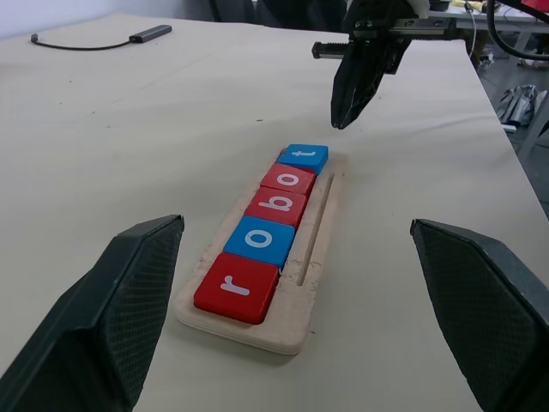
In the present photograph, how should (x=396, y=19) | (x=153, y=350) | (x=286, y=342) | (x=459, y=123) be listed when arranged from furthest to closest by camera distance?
(x=459, y=123) → (x=396, y=19) → (x=286, y=342) → (x=153, y=350)

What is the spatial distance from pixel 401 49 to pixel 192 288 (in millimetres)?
253

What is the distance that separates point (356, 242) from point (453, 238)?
13.5cm

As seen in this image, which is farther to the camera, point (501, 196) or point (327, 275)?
point (501, 196)

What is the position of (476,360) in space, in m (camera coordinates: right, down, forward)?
(0.043, 0.032, 0.071)

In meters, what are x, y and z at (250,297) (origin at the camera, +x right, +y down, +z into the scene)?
(-0.011, 0.042, 0.158)

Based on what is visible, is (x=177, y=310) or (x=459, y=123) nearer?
(x=177, y=310)

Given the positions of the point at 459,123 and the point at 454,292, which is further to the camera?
the point at 459,123

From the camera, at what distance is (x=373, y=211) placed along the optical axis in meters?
0.239

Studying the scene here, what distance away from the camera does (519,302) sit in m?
0.061

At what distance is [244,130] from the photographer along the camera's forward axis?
1.109 feet

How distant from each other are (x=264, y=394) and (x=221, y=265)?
63mm

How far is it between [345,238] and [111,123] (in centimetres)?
27.4

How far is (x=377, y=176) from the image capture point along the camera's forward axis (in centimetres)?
27.4

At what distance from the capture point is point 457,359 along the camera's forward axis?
78 millimetres

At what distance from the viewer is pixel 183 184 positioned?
26.1 cm

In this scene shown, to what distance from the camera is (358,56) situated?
26.5 centimetres

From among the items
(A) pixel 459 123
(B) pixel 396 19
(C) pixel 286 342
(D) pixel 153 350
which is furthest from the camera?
(A) pixel 459 123

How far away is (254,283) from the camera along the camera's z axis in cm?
16.4

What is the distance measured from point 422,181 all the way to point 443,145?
0.255 feet

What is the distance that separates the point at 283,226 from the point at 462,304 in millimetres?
129

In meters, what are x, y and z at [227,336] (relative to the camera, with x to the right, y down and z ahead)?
(-0.022, 0.060, 0.157)

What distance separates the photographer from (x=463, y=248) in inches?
2.99
